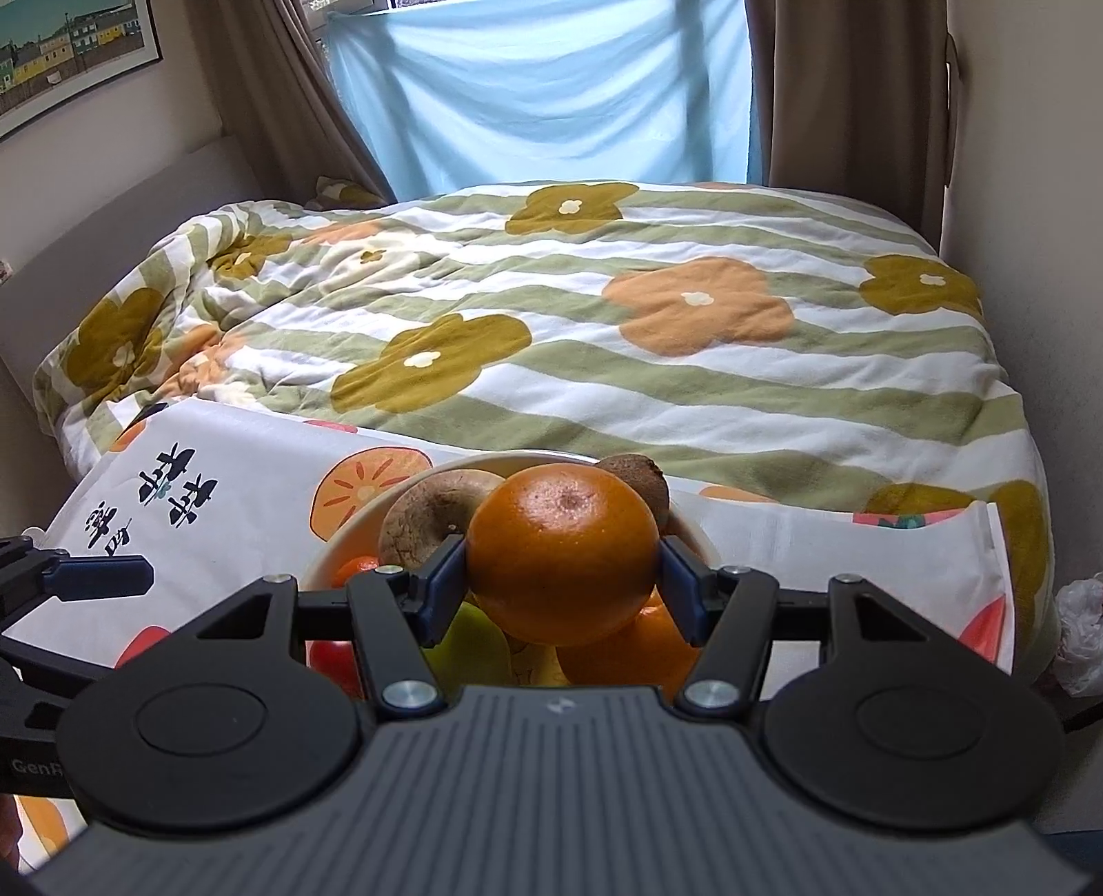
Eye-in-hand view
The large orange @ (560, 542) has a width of 4.8 centimetres.
